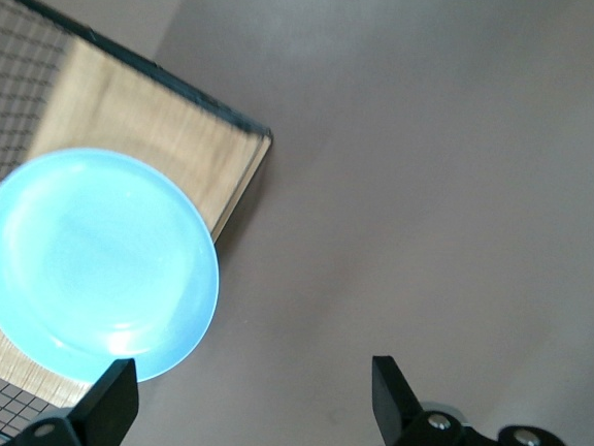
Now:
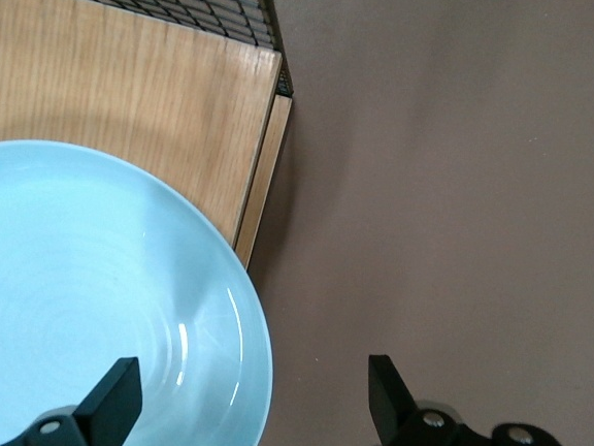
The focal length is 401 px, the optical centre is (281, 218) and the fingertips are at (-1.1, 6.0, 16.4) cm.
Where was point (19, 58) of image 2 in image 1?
[116, 102]
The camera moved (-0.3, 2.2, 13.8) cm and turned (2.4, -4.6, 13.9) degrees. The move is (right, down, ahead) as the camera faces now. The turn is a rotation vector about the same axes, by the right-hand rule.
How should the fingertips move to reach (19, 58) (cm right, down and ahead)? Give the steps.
In image 1: (116, 102)
Lens distortion: small
With the camera's turn undone = (116, 102) rotated by (-2.4, 4.6, -13.9) degrees = (134, 160)
Disparity in x = 134 − 19 = 115 px
Pixels from centre = 134 − 281 = -147 px
Depth = (focal length × move right − pixels from centre × move ahead) / disparity = (401 × (-0.3) − (-147) × 13.8) / 115 = (-120.3 − (-2028.6)) / 115 = 1908.3 / 115 = 16.6 cm
Right of the camera ≈ -11.0 cm
Down from the camera ≈ -6.7 cm
From the fingertips = (right, down, depth) − fingertips = (-11.0, -6.7, 16.6) − (-1.1, 6.0, 16.4) = (-9.9, -12.7, 0.2) cm
Between the fingers? no
